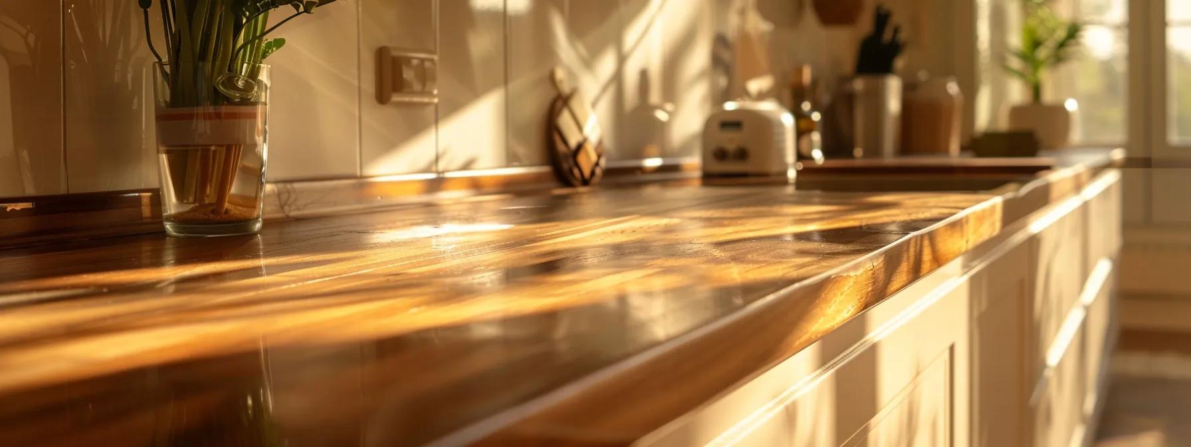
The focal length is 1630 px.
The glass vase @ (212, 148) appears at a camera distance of 2.24 metres.
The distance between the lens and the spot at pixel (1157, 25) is 5.73 metres.
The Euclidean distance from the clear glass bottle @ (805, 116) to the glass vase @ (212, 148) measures 2.15 metres.
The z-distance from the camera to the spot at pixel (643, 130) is 3.54 metres.
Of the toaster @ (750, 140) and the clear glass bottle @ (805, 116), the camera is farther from the clear glass bottle.
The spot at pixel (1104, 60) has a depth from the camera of 5.90 metres.
